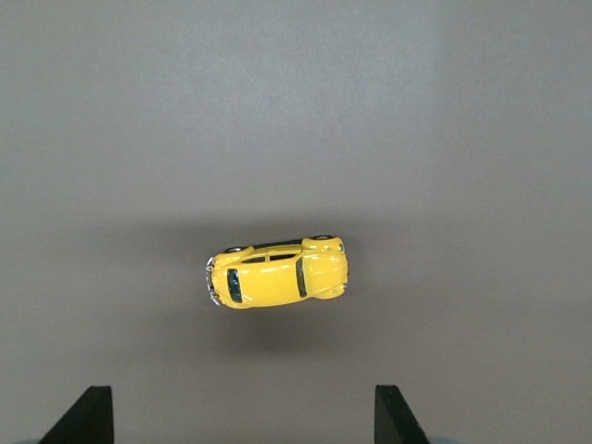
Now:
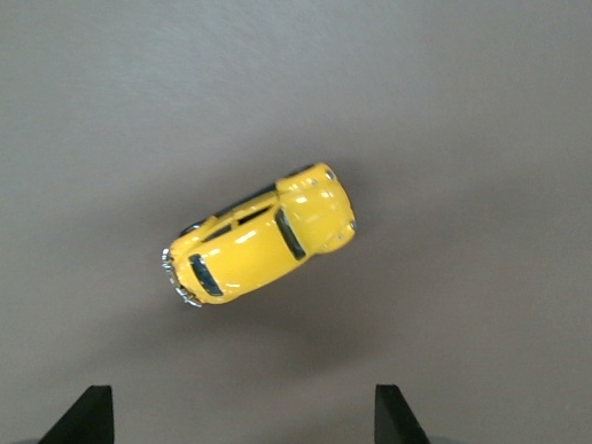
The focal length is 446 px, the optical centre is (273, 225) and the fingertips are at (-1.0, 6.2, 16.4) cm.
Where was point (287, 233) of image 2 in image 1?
[300, 276]
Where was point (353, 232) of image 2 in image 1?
[344, 291]
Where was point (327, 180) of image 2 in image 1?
[338, 250]
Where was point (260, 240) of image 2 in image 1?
[280, 274]
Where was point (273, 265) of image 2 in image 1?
[282, 294]
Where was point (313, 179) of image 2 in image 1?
[329, 246]
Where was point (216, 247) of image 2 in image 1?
[248, 269]
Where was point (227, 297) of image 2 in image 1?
[242, 305]
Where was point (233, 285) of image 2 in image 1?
[249, 298]
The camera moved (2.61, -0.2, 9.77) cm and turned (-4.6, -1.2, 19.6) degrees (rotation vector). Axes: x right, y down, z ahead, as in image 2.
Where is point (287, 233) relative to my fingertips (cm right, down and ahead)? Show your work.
In image 1: (300, 276)
Lens distortion: small
Without the rotation = (300, 276) rotated by (4.6, 1.2, -19.6) degrees = (319, 227)
Parallax in x = 319 - 287 = 32 px
Pixels from centre = 319 - 273 = 46 px
Depth = (focal length * move right - pixels from centre * move ahead) / parallax = (446 * 2.61 - 46 * 9.77) / 32 = (1164.06 - 449.42) / 32 = 714.64 / 32 = 22.3 cm
Right of the camera = (x - centre x) * depth / focal length = (287 - 273) * 22.3 / 446 = 0.7 cm
Down from the camera = (y - centre y) * depth / focal length = (233 - 225) * 22.3 / 446 = 0.4 cm
From the fingertips = (right, down, depth) - fingertips = (0.7, 0.4, 22.3) - (-1.0, 6.2, 16.4) = (1.7, -5.8, 5.9) cm
Would the fingertips close on that exact spot? no
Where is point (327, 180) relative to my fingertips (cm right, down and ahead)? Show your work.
In image 1: (338, 250)
Lens distortion: small
Without the rotation = (338, 250) rotated by (4.6, 1.2, -19.6) degrees = (346, 190)
Parallax in x = 346 - 327 = 19 px
Pixels from centre = 346 - 273 = 73 px
Depth = (focal length * move right - pixels from centre * move ahead) / parallax = (446 * 2.61 - 73 * 9.77) / 19 = (1164.06 - 713.21) / 19 = 450.85 / 19 = 23.7 cm
Right of the camera = (x - centre x) * depth / focal length = (327 - 273) * 23.7 / 446 = 2.9 cm
Down from the camera = (y - centre y) * depth / focal length = (180 - 225) * 23.7 / 446 = -2.4 cm
From the fingertips = (right, down, depth) - fingertips = (2.9, -2.4, 23.7) - (-1.0, 6.2, 16.4) = (3.9, -8.6, 7.3) cm
Would the fingertips close on that exact spot? no
